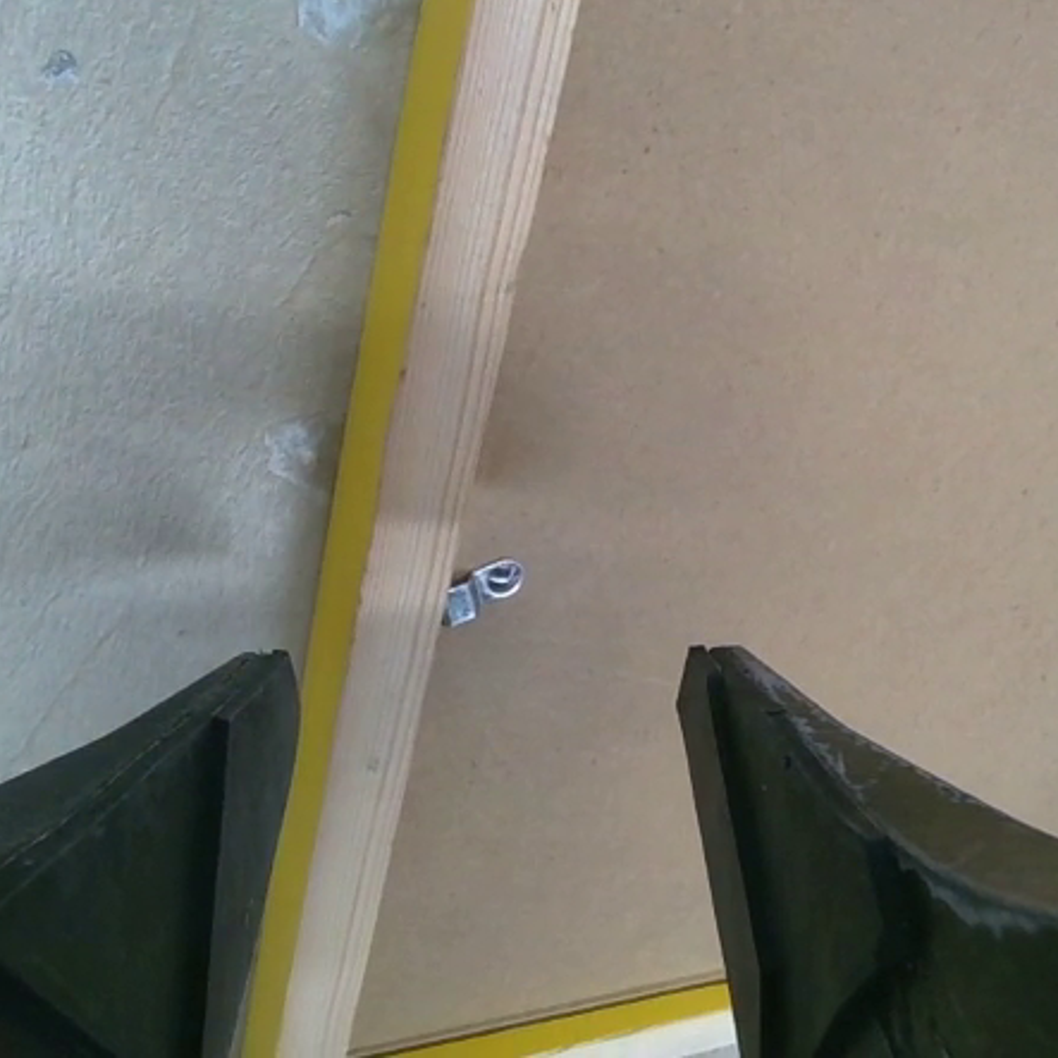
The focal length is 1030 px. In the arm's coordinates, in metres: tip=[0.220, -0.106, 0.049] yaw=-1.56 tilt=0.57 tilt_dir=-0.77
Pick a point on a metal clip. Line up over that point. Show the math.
Metal clip: pixel (493, 581)
Going straight down, the gripper lands at: (434, 584)
Gap right in the image ~ 0.014 m
Gap up in the image ~ -0.007 m
Image right, in the arm's axes = (cos(yaw), sin(yaw)) = (cos(-1.56), sin(-1.56)) = (0.011, -1.000)
Image up, in the arm's axes = (-sin(yaw), cos(yaw)) = (1.000, 0.011)
Move = gap right * image right + gap up * image up = 0.014 * (0.011, -1.000) + (-0.007) * (1.000, 0.011) = (-0.007, -0.014) m
Goal = tip + move = (0.220, -0.106) + (-0.007, -0.014) = (0.213, -0.120) m
Length of the move = sqrt((-0.007)**2 + (-0.014)**2) = 0.016 m
Already lined up (within 0.02 m)? 0.016 < 0.02, so yes
